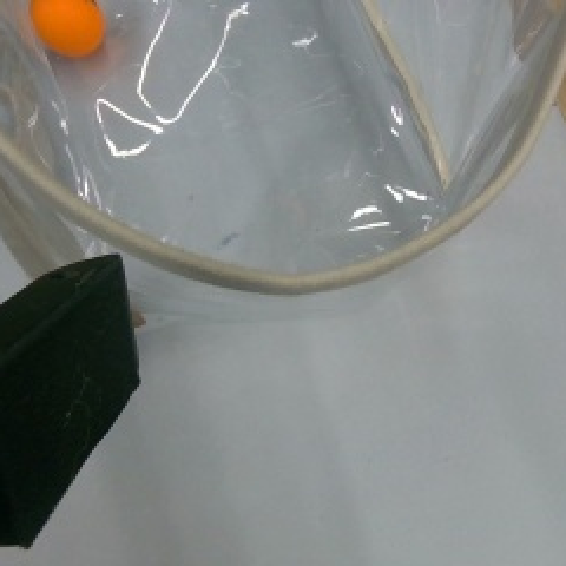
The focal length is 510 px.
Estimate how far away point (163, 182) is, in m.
0.32
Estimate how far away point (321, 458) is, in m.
0.30
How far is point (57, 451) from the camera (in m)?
0.07
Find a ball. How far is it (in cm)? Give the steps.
Location: (67, 24)
Edges: (34, 29), (104, 29)
Span in the image = 104 - 34 = 70 px
True span ≈ 4.1 cm
Distance = focal length × true span / span in the image = 510 × 4.1 / 70 = 29.9 cm
